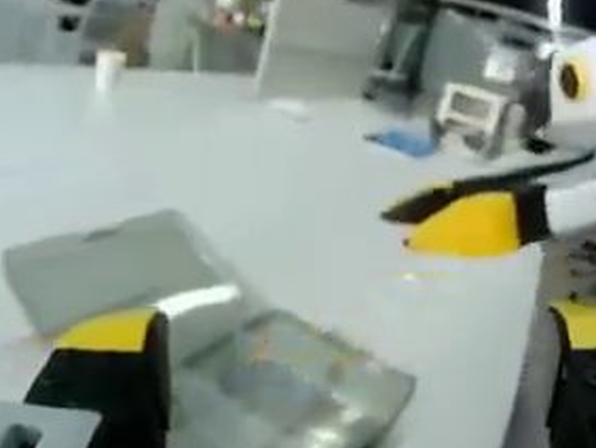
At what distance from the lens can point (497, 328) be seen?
1.443 feet

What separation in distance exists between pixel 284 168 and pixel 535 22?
17.180ft

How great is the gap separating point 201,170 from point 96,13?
2.409m

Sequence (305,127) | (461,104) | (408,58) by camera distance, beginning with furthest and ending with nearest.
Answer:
(408,58)
(461,104)
(305,127)

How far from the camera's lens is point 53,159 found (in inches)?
21.87

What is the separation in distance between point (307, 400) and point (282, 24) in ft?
3.706

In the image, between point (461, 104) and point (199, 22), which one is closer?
point (461, 104)

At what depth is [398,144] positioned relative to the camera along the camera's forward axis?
3.698 feet

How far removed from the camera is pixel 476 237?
0.198 meters

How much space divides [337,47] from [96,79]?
2.721 ft

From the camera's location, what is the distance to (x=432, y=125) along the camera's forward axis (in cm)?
129.1

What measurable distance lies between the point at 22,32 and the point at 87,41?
1.764 metres

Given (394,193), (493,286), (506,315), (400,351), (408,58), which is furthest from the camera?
(408,58)

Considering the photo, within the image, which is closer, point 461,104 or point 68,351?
point 68,351

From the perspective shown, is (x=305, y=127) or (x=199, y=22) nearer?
(x=305, y=127)

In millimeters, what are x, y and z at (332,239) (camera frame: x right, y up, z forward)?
(43, -20, 568)

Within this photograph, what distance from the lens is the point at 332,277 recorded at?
0.482 m

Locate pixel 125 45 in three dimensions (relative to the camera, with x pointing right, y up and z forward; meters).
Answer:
(-1.210, 1.151, 2.742)

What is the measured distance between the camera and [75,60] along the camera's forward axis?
2.460 m

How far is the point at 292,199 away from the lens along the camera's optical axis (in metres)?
0.663

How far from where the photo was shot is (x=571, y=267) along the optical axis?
2280 millimetres

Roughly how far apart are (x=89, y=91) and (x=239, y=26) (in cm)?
79.5

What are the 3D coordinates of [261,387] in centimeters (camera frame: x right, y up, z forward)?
(-2.3, -9.7, 25.3)
